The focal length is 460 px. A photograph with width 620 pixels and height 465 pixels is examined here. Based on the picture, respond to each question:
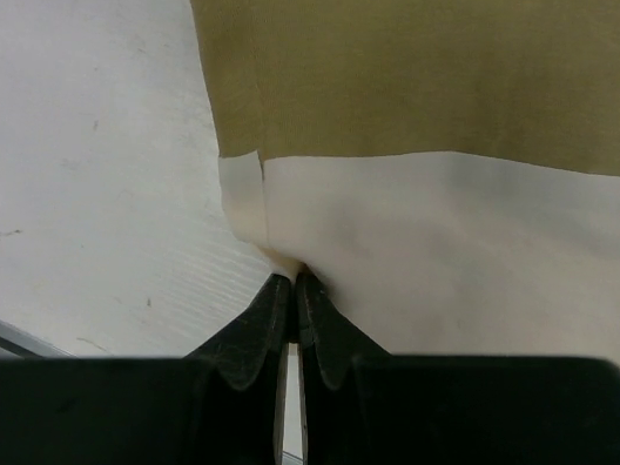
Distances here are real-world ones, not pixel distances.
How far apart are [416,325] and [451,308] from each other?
13 mm

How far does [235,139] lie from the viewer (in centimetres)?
13.8

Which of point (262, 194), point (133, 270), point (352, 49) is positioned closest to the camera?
point (352, 49)

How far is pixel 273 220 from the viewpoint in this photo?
14.6 centimetres

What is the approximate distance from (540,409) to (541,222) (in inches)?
4.43

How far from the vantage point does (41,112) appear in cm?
14.8

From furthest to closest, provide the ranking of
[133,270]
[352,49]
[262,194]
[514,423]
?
[133,270] > [262,194] > [352,49] > [514,423]

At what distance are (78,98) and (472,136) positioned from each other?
0.121 metres

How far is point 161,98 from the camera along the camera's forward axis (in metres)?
0.139

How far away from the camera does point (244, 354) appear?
0.083 metres

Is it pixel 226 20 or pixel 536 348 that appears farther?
pixel 536 348

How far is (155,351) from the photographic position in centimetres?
18.0

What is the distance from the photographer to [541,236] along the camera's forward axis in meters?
0.134

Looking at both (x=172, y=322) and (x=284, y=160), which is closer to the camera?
(x=284, y=160)

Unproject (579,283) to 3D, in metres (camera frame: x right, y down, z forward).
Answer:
(0.079, 0.015, 0.137)

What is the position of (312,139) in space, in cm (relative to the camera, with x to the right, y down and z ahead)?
(0.1, -2.7, 13.3)

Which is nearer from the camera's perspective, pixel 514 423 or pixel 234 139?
pixel 514 423

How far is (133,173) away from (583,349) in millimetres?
154

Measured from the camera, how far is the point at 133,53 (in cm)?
13.5

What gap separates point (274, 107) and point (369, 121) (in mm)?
27

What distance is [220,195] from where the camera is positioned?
0.148 m

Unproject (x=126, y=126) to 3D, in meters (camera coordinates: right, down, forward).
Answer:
(-0.059, -0.034, 0.145)

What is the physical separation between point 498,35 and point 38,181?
153 millimetres
